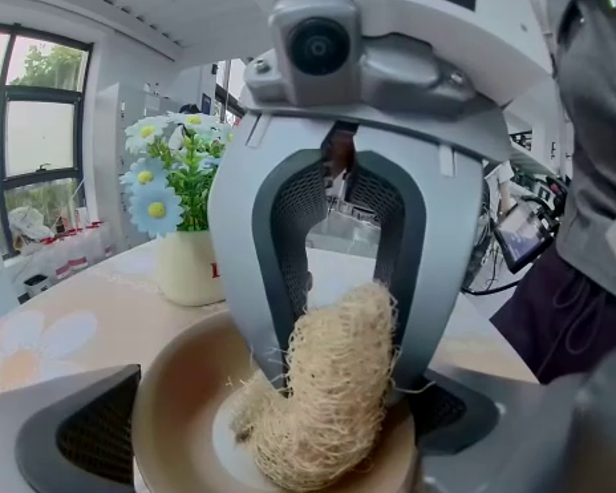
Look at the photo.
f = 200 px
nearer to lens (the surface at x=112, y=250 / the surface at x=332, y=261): The surface at x=332, y=261
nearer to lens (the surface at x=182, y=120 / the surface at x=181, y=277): The surface at x=182, y=120
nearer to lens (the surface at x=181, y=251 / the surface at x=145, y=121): The surface at x=145, y=121
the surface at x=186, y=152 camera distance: 14 centimetres
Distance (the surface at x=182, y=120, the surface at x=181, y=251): 11 centimetres
